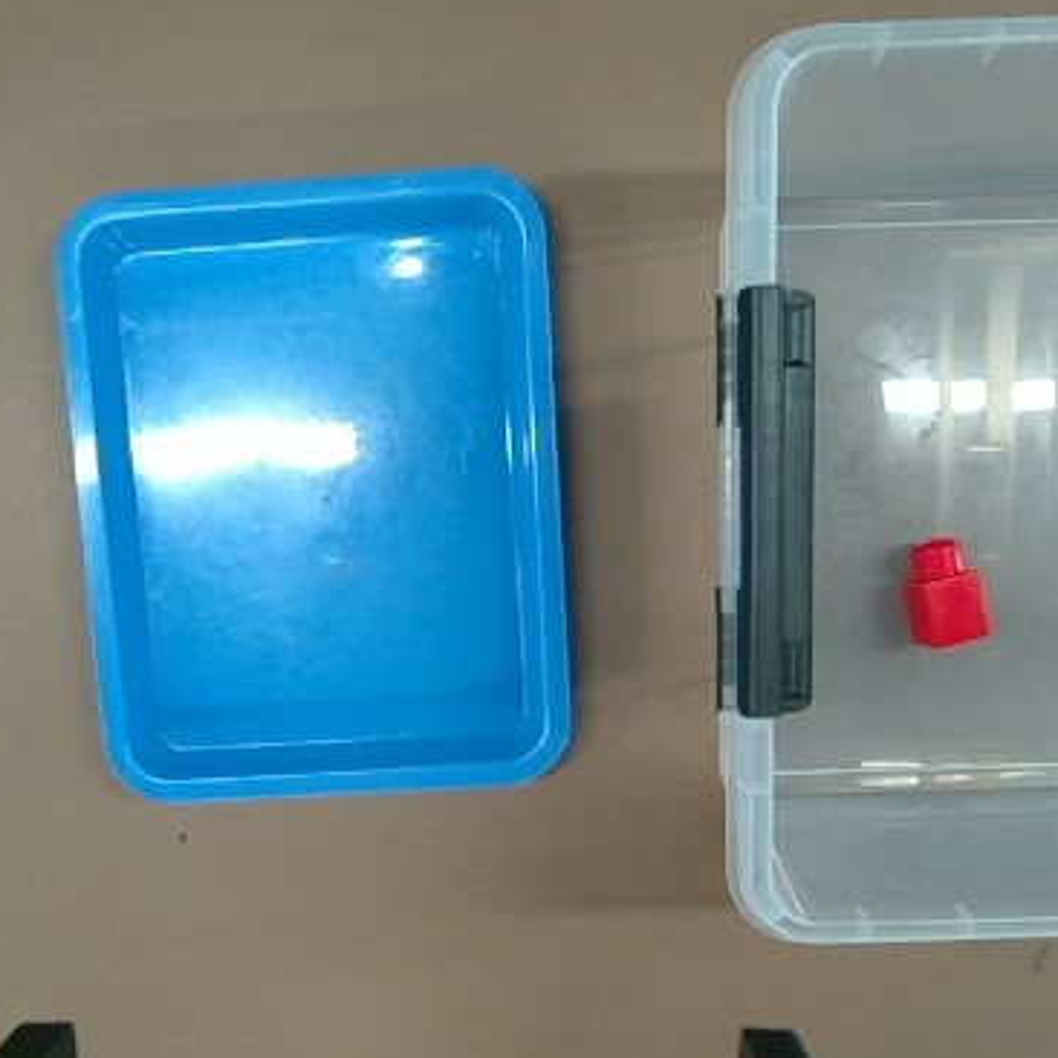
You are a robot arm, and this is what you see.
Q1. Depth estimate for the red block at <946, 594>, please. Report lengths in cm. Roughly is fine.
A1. Around 60 cm.

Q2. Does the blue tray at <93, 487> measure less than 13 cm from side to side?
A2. No.

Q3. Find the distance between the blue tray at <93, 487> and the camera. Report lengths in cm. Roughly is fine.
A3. Maybe 62 cm.

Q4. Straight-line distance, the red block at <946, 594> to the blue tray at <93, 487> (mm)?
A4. About 468 mm, straight-line.

